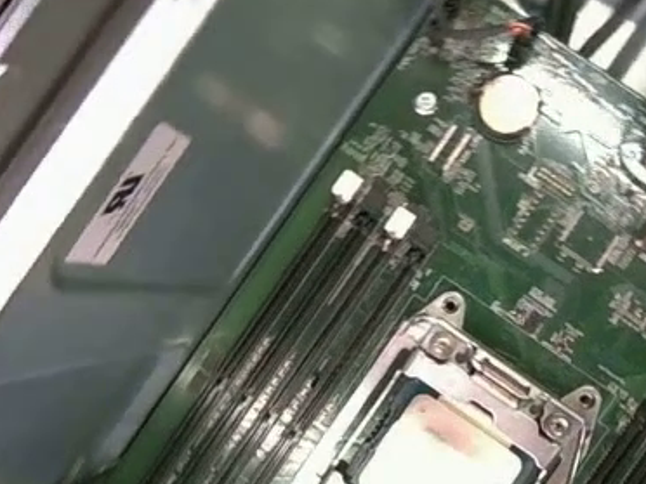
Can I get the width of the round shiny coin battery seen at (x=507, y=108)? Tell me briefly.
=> About 0.8 inches.
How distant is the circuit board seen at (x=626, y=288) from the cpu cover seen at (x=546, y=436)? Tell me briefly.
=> roughly 2.2 inches
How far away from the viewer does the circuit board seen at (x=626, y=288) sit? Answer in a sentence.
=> It's 9.2 inches away.
